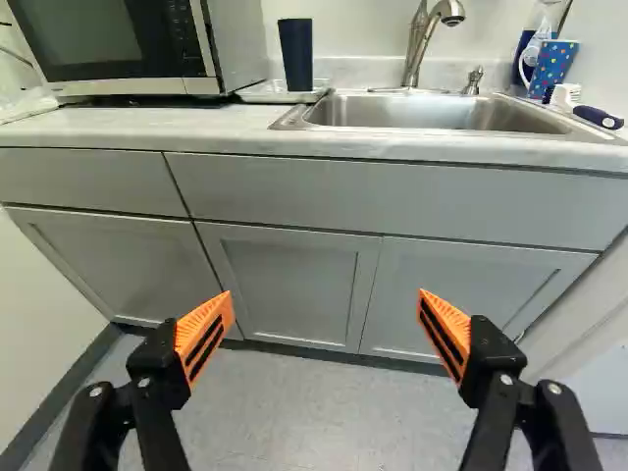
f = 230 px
> If you measured straight from the small tray seen at (262,95) to the dark cup seen at (297,52) with a ruler, what would you get? A rough figure will do.
14 centimeters
> i need the depth for the dark cup seen at (297,52)
A rough figure will do.
59 centimeters
> How far is point (83,320) from me, looking through this camera? A rough figure will do.
91 centimeters
> Which is the more distant of point (113,117) and point (344,413)?
point (344,413)
> The small tray seen at (262,95) is how far from the camera? A rough figure will do.
61 centimeters
> Estimate the camera's range to point (249,110). A rough figure will do.
56 centimeters
